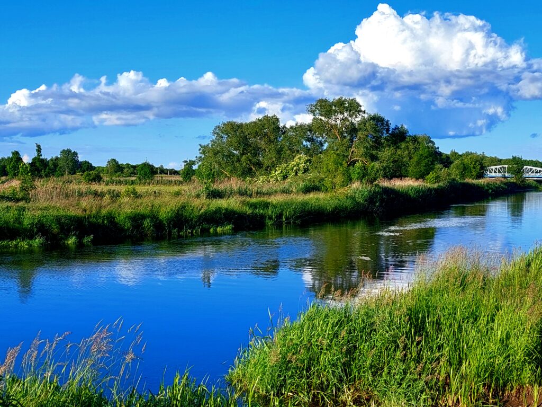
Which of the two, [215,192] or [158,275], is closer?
[158,275]

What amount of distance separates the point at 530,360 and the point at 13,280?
1085cm

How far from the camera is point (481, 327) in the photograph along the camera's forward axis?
6.54 metres

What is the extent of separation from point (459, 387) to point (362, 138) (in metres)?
51.0

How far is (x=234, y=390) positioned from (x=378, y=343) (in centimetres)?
172

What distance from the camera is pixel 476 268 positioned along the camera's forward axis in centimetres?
988

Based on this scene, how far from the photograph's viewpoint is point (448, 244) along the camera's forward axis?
61.4ft

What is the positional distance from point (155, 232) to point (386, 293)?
14386mm

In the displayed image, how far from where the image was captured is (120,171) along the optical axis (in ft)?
223

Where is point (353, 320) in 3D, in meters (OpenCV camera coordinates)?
(1.04, 1.47, 6.79)

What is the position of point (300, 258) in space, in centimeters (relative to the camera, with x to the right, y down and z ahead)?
(87, 163, 1612)

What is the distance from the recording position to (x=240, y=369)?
6.32m

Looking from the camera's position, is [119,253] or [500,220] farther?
[500,220]

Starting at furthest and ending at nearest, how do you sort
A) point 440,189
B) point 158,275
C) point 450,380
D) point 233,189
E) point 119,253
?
point 440,189
point 233,189
point 119,253
point 158,275
point 450,380

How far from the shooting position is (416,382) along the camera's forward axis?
560 centimetres

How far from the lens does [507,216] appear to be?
102 feet

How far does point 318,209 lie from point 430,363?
22.4 meters

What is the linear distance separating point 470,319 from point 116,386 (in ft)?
14.0

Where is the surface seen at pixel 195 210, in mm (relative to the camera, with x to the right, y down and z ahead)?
(-3173, 278, 22844)

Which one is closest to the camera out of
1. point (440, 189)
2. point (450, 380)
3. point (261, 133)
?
point (450, 380)

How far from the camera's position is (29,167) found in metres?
22.4

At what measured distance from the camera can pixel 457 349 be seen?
6266 mm
